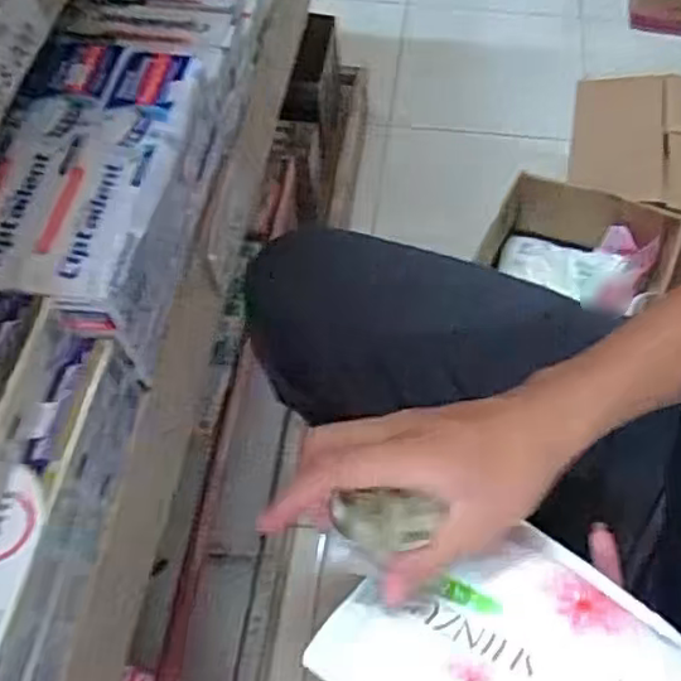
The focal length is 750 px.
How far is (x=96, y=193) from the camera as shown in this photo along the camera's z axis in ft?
1.615

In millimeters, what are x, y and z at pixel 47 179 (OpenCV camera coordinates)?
(-184, -104, 497)

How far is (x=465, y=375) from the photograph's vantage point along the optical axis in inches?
22.13

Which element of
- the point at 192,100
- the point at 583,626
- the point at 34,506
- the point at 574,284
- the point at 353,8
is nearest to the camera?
the point at 583,626

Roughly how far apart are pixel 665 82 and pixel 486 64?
1.422 ft

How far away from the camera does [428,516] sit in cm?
37.8

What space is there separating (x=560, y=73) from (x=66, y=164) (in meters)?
1.277

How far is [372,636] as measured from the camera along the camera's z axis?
0.387 m

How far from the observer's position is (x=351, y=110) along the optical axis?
4.696 feet

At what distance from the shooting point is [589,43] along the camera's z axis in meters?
1.489

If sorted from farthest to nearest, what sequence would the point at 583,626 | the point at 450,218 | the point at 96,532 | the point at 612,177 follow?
1. the point at 450,218
2. the point at 612,177
3. the point at 96,532
4. the point at 583,626

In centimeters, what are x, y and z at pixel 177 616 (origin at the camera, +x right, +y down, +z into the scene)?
(-16.0, 27.7, 81.0)

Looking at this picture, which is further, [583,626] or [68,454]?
[68,454]

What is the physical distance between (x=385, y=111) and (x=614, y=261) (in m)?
0.611

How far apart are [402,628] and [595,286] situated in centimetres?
81.1

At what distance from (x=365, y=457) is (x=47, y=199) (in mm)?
270

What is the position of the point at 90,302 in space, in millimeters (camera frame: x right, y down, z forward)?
(-142, -24, 454)

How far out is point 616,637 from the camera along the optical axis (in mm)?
354

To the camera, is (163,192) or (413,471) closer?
(413,471)

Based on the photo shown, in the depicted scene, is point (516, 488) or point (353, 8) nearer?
point (516, 488)

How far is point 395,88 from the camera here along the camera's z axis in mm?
1461

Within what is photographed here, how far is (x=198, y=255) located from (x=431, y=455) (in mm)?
313

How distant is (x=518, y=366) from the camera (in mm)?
562
